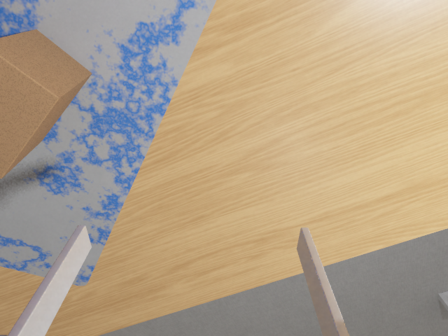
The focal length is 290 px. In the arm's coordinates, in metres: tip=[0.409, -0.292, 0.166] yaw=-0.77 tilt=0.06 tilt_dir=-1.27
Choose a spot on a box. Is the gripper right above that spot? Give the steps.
Box: at (32, 92)
Where the gripper would land: (199, 98)
Offset right in the picture ≈ -0.110 m
Offset up in the picture ≈ 0.027 m
Picture right, in the arm's axes = (cos(yaw), sin(yaw)) = (cos(-0.77), sin(-0.77)) = (0.718, -0.696)
Picture up, in the arm's axes = (-sin(yaw), cos(yaw)) = (0.696, 0.718)
Move = offset right × picture right + offset up × picture up = -0.110 × (0.718, -0.696) + 0.027 × (0.696, 0.718) = (-0.060, 0.096) m
Target = tip + move = (0.409, -0.292) + (-0.060, 0.096) = (0.349, -0.196) m
Length of the move = √((-0.060)² + 0.096²) = 0.113 m
Lined up (within 0.02 m)? 0.113 ≥ 0.02, so no
